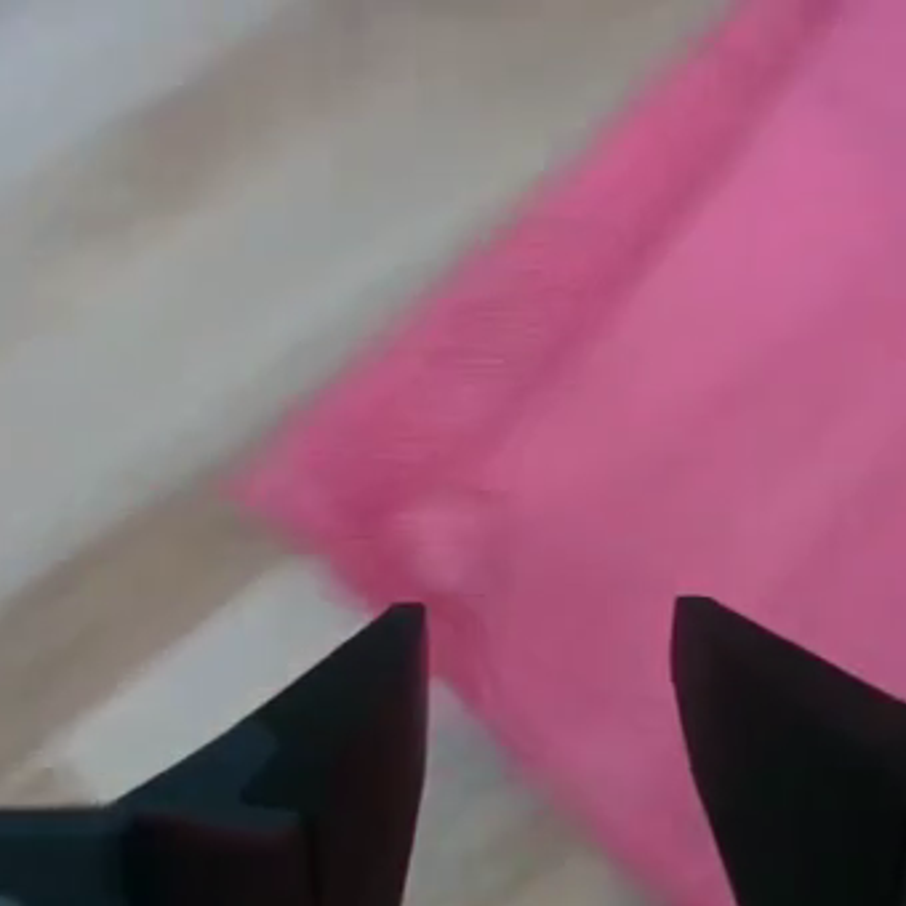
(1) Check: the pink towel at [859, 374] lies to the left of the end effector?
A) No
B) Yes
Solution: A) No
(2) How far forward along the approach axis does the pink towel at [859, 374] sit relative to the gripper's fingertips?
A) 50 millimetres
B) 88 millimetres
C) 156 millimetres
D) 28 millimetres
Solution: B) 88 millimetres
